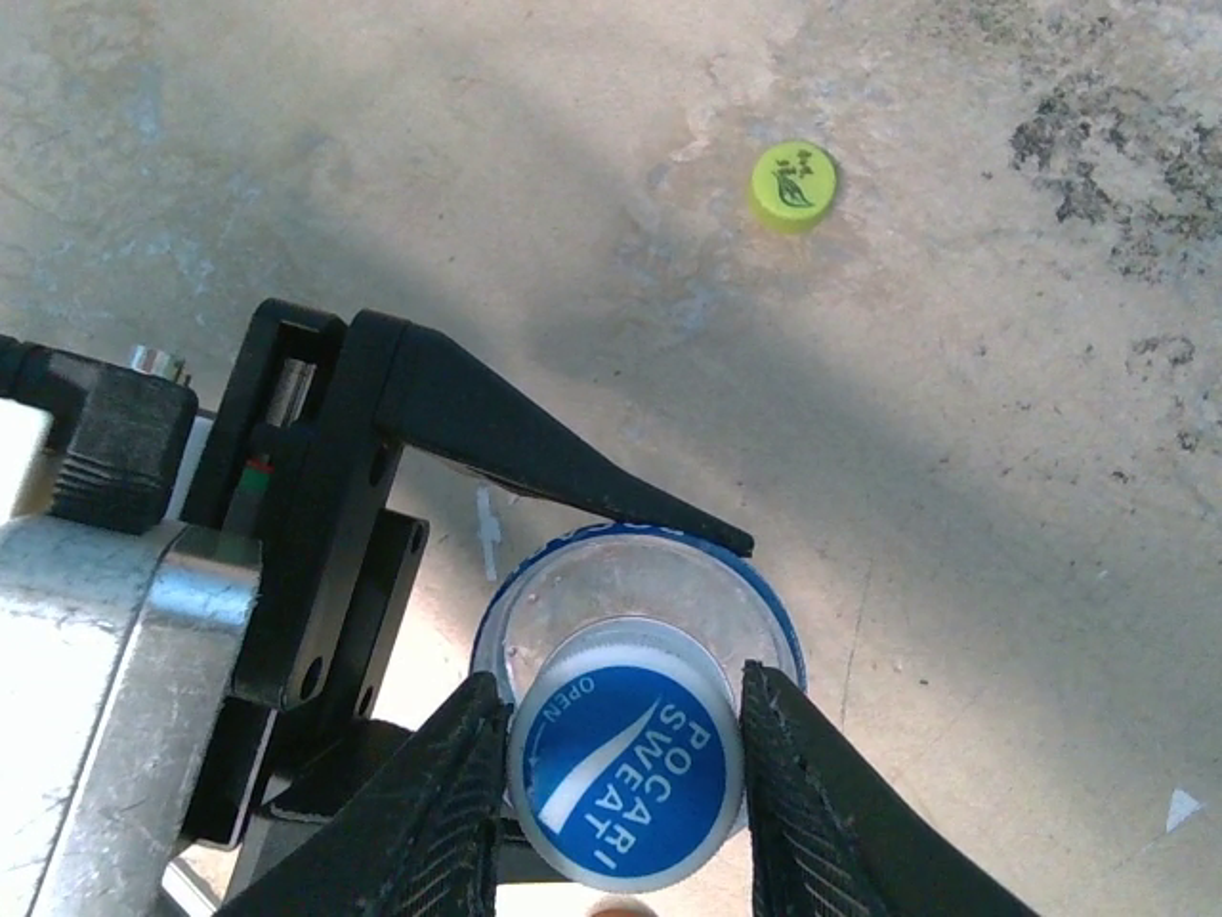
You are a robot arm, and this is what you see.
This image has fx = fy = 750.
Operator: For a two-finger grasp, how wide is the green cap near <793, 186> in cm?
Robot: Around 3.1 cm
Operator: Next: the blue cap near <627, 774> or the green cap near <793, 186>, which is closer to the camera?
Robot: The blue cap
